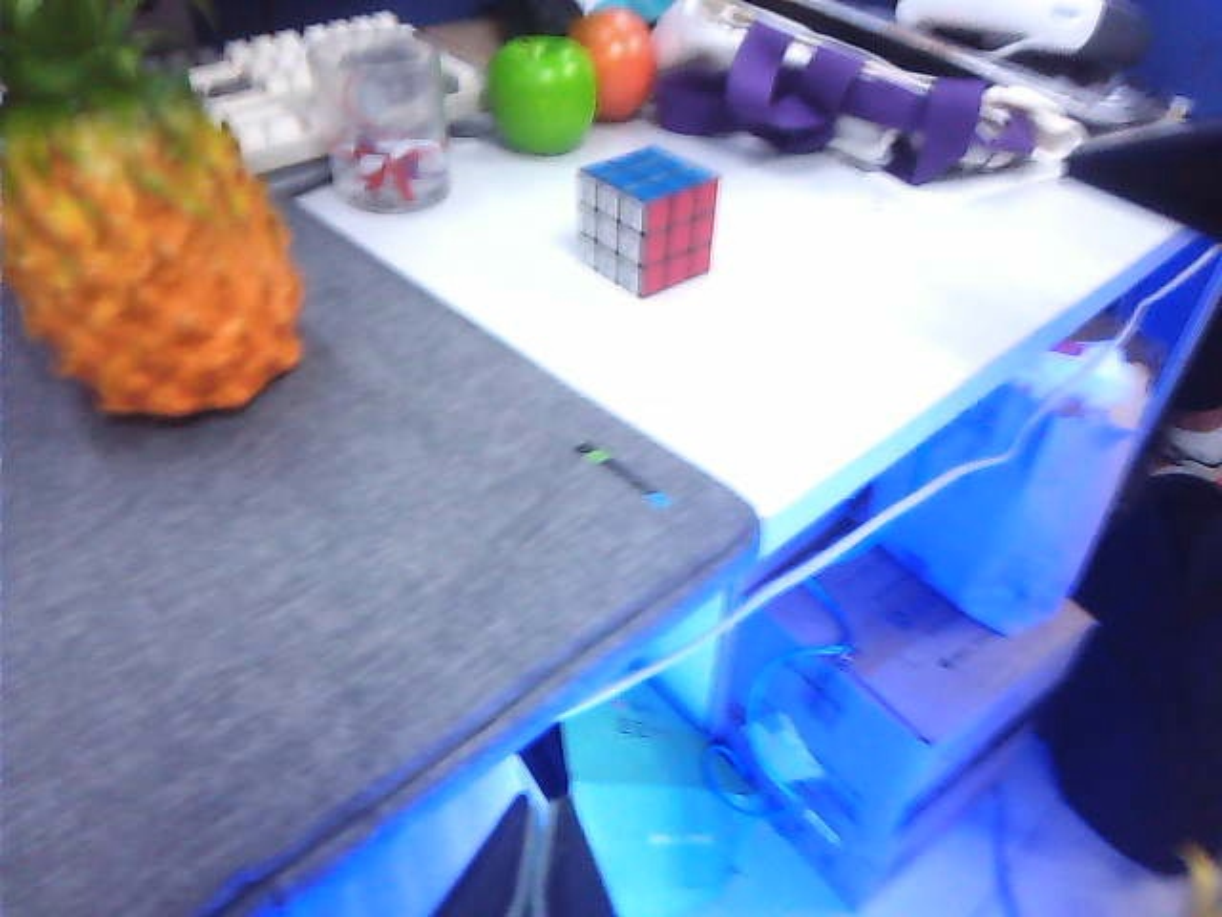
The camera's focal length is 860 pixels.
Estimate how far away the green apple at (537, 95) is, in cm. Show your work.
Actual size ≈ 7.6 cm
Edges: (487, 95), (594, 95)
Size in the image = 594 - 487 = 107 px
Distance from the camera = focal length × actual size / size in the image = 860 × 7.6 / 107 = 61.1 cm
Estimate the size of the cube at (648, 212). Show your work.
Actual size ≈ 8.6 cm
Edges: (648, 148), (648, 295)
Size in the image = 295 - 148 = 147 px
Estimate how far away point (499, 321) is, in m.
0.47
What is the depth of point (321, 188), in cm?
58.5
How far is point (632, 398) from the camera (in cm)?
41.7
